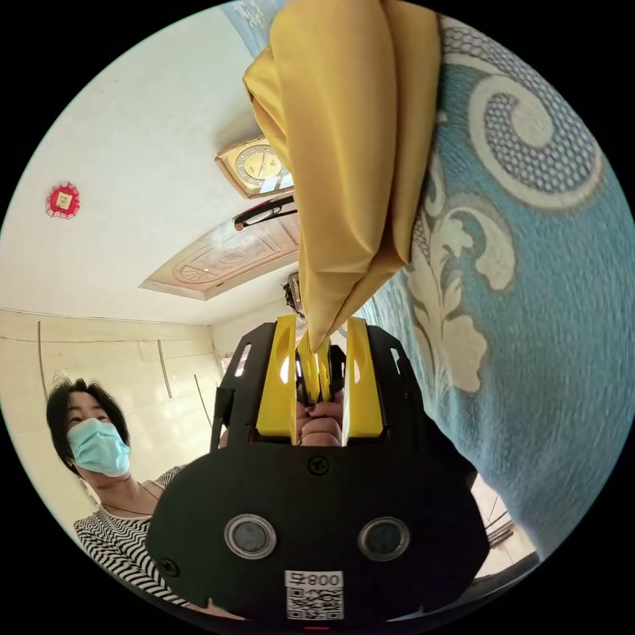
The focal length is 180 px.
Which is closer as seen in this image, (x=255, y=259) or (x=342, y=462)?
(x=342, y=462)

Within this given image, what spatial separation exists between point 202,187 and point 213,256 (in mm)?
873

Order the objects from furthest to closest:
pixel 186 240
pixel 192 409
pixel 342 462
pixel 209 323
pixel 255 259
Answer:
pixel 209 323
pixel 192 409
pixel 255 259
pixel 186 240
pixel 342 462

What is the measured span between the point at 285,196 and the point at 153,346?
2755mm

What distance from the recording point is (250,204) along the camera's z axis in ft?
3.153

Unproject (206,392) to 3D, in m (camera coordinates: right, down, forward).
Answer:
(-2.021, 1.250, 2.851)

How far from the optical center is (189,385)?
8.355 feet

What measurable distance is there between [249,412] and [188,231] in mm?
1394

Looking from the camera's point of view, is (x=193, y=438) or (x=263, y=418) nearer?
(x=263, y=418)

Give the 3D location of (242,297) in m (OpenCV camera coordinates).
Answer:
(-1.148, -0.379, 2.638)

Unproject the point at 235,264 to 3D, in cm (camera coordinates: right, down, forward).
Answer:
(-88.7, -62.4, 179.4)

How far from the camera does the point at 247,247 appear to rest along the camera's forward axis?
156.7 centimetres

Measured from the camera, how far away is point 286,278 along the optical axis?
2382 mm

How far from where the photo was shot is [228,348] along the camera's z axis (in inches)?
130.72

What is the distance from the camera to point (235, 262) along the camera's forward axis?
175.7 cm

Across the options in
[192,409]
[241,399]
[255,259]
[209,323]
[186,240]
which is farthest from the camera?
[209,323]

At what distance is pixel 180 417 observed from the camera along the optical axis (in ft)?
7.075

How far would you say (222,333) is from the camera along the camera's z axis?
3341mm

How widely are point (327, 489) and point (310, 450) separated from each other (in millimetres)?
13

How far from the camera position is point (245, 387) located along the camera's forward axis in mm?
72

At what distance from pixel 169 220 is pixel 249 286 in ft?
4.928

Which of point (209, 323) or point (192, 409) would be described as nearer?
point (192, 409)

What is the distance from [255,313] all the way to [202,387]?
1.657m
